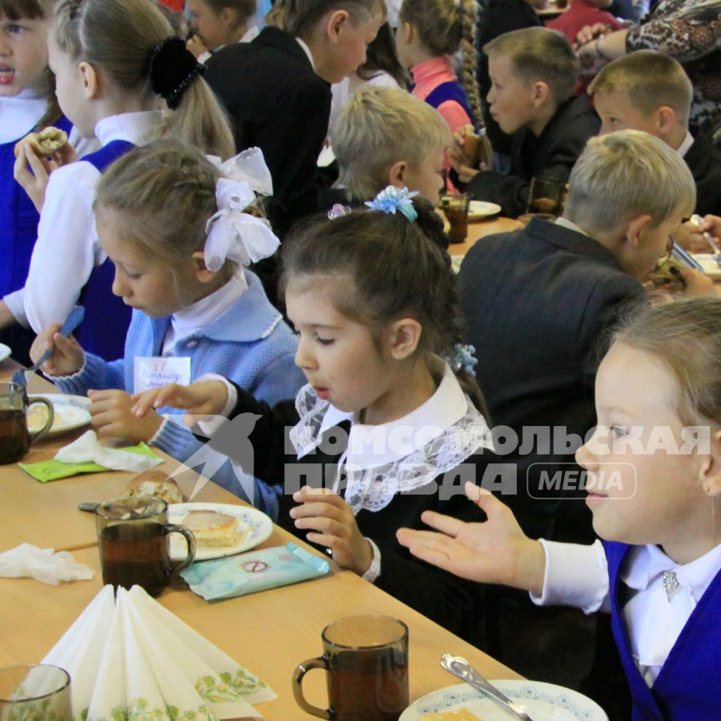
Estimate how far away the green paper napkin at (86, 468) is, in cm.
203.9
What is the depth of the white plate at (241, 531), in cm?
177.9
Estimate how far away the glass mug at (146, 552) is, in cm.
153.9
